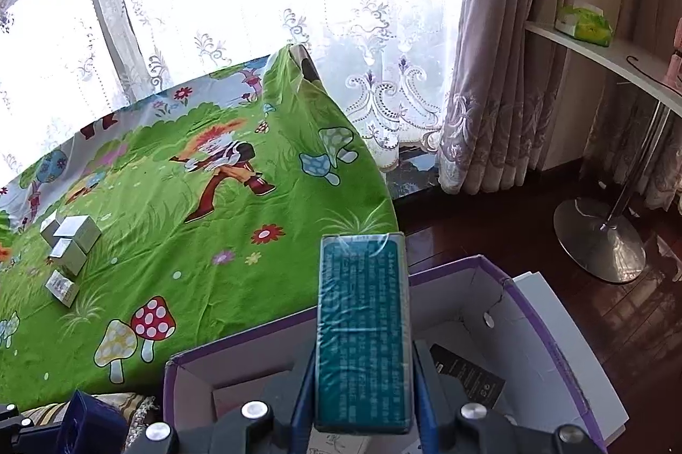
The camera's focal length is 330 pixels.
Q1. In this picture, how far from the camera is the teal carton at (362, 336), in mm? Answer in JSON.
A1. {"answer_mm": 102}

Q2. Quick check: width of the teal carton at (362, 336), in mm? Answer in JSON.
A2. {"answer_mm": 30}

